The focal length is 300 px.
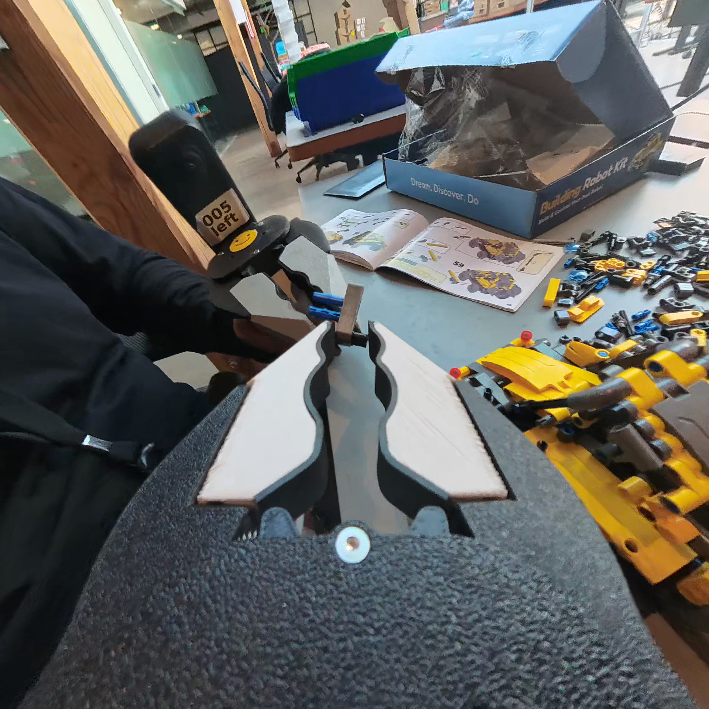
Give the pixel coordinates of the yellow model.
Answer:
(575, 414)

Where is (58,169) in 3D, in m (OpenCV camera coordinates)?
(-0.676, -0.423, 0.680)

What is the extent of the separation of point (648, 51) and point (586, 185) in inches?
208.11

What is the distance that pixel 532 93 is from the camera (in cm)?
37.4

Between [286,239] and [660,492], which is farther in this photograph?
[286,239]

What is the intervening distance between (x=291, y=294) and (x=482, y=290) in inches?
8.19

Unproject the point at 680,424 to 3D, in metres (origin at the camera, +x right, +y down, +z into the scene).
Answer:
(0.116, 0.025, 0.106)

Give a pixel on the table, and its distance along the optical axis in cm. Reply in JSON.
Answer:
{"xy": [430, 318], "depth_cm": 30.7}

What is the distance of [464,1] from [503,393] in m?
4.243

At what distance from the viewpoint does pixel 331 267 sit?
0.590ft

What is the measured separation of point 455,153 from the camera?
0.424 metres

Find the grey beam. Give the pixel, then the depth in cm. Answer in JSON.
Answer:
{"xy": [350, 312], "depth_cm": 14.2}

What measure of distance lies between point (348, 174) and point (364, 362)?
0.586 metres

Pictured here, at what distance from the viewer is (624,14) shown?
11.506 ft

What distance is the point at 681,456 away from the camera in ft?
0.348

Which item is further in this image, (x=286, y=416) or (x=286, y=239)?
(x=286, y=239)

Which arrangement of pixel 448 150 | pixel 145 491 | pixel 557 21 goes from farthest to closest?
pixel 448 150, pixel 557 21, pixel 145 491

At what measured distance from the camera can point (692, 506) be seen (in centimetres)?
10.0

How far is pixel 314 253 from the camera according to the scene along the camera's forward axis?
0.193 meters

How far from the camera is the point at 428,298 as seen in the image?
329 millimetres
